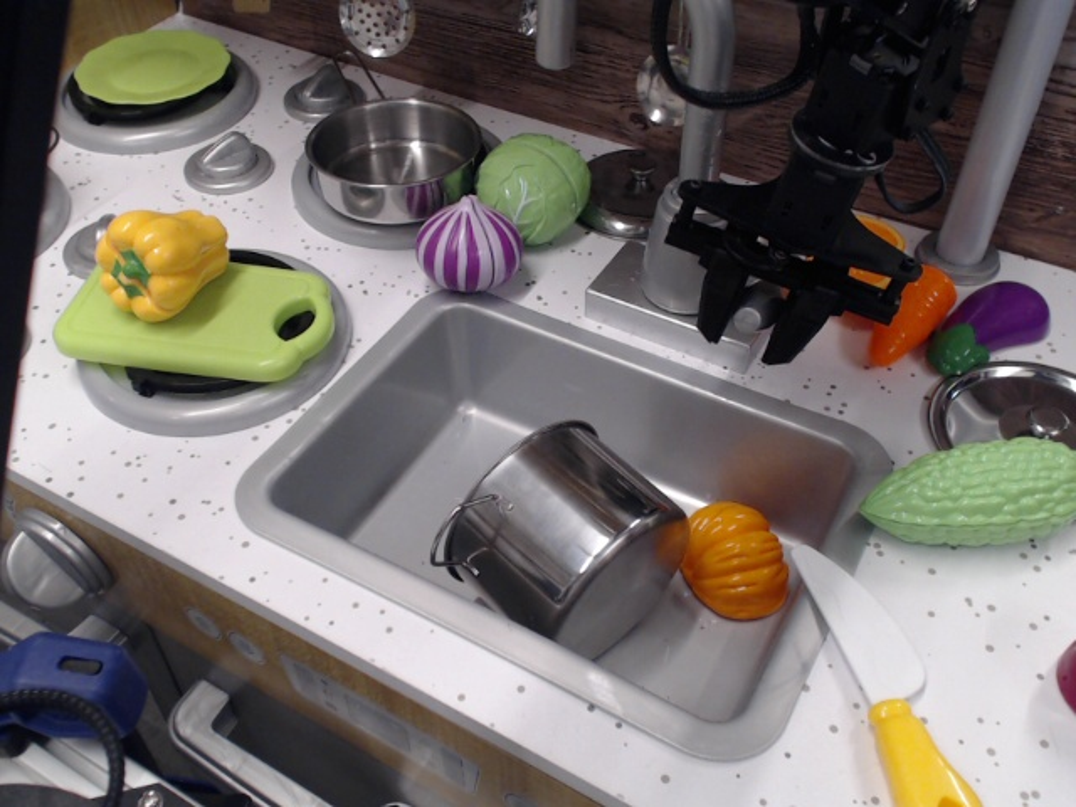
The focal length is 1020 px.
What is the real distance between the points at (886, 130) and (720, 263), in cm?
8.6
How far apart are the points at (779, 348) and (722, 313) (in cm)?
3.2
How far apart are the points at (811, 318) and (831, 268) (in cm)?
2.3
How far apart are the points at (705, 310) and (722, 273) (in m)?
0.025
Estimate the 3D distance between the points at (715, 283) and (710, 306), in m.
0.014
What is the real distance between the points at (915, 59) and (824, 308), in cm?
10.5
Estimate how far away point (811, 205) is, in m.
0.398
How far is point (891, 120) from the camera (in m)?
0.367
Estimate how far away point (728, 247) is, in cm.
42.7
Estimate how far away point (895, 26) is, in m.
0.304
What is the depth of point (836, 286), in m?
0.422
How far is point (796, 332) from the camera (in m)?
0.441
